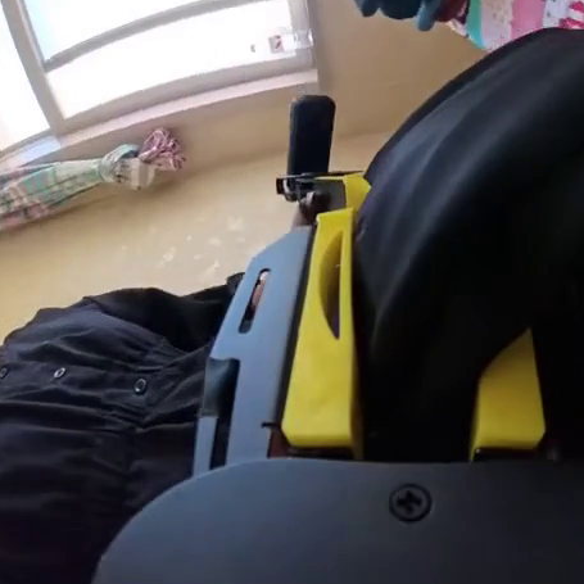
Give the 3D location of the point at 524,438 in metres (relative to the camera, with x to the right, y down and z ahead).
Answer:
(0.040, 0.029, 0.055)

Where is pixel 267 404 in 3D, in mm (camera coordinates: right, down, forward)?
(-6, 23, 74)

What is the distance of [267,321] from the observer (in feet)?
0.292

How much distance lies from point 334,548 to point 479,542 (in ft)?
0.068

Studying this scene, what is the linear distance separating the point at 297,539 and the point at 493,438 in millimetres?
38

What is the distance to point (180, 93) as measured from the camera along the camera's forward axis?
1.610m

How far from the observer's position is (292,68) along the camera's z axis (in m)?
1.468

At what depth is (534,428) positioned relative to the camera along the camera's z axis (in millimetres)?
55

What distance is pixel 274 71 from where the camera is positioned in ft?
4.864

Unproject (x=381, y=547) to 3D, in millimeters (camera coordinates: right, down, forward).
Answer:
(10, 37, 45)

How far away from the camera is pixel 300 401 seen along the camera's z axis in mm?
73

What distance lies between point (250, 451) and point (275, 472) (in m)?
0.012

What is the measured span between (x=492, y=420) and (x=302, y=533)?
0.039 metres

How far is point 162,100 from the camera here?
164.9cm

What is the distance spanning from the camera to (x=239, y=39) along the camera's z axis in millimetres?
1414

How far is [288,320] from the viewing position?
88 millimetres

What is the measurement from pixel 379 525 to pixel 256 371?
42 mm
